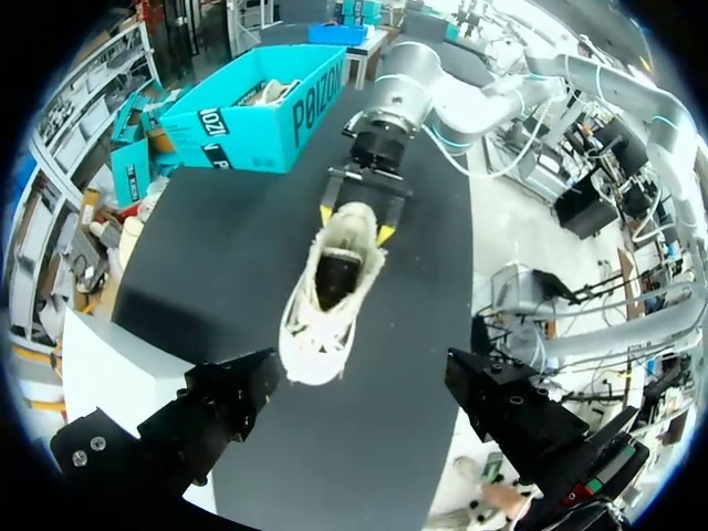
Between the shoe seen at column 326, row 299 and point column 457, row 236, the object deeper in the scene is point column 457, row 236.
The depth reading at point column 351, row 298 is 256 mm.
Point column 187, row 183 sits 368 mm from the camera.
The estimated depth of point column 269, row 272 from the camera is 341 mm.
